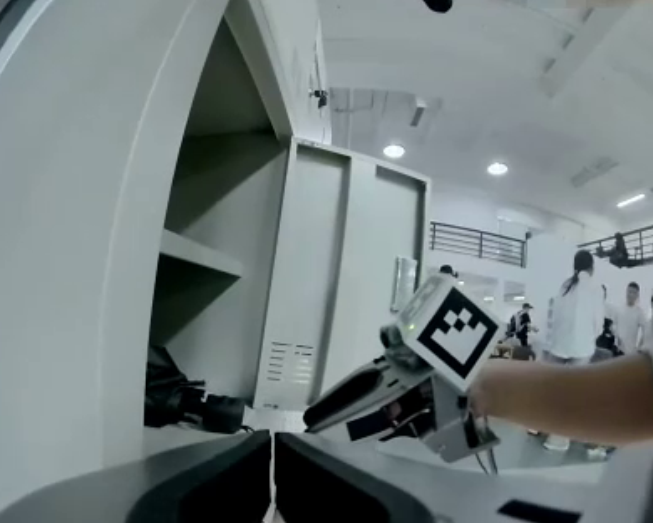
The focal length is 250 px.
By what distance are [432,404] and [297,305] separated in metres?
0.234

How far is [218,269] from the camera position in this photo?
29.4 cm

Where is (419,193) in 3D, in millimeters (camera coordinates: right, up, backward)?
(168, 123, -462)

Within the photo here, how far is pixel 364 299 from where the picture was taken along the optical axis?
1.313 ft

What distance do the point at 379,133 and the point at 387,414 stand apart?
17.714ft

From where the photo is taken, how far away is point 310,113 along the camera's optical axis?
516 millimetres

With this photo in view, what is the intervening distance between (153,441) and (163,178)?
24.5 cm

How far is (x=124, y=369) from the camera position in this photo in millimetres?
82

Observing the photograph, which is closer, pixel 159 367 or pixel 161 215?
pixel 161 215

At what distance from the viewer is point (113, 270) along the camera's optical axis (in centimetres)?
7.8

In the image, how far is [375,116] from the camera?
4824 millimetres

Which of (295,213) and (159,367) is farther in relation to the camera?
(295,213)

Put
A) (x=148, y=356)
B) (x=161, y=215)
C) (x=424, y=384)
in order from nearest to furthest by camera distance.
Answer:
(x=161, y=215), (x=424, y=384), (x=148, y=356)

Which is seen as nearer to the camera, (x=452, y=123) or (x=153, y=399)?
(x=153, y=399)

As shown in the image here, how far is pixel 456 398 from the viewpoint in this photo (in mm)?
175

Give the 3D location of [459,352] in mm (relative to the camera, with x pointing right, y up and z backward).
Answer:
(104, -65, -180)

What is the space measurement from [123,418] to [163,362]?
179 millimetres

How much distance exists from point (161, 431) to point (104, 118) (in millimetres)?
286

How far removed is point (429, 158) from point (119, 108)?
545.6cm

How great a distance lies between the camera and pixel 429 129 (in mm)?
4692

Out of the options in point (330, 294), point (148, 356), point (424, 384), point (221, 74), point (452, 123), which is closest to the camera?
point (424, 384)

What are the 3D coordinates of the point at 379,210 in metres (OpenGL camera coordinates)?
(0.087, 0.084, -0.426)

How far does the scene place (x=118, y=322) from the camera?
0.080 metres
